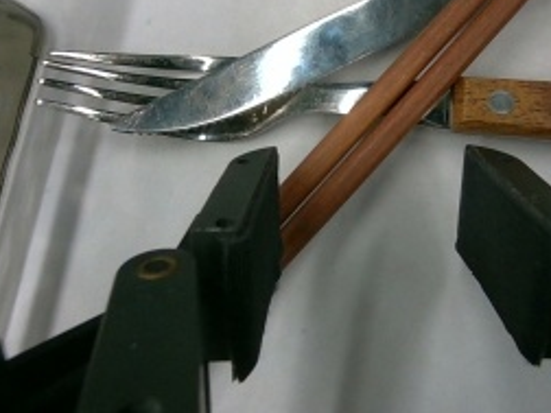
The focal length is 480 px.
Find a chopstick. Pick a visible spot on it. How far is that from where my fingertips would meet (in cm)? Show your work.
Where the fingertips would meet: at (374, 182), depth ~ 11.4 cm
Chopstick: at (340, 164), depth ~ 10.8 cm
Ahead = object depth - fingertip depth = 10.8 - 11.4 = -0.6 cm
Right of the fingertips ~ -0.8 cm
Down from the fingertips ~ -0.4 cm
Straight-line distance = sqrt(ahead**2 + right**2 + down**2) = sqrt((-0.6)**2 + (-0.8)**2 + (-0.4)**2) = 1.1 cm
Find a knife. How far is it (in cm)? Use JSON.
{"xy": [377, 22], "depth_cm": 12.3}
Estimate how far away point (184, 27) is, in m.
0.138
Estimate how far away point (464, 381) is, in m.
0.112
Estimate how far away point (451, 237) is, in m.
0.119
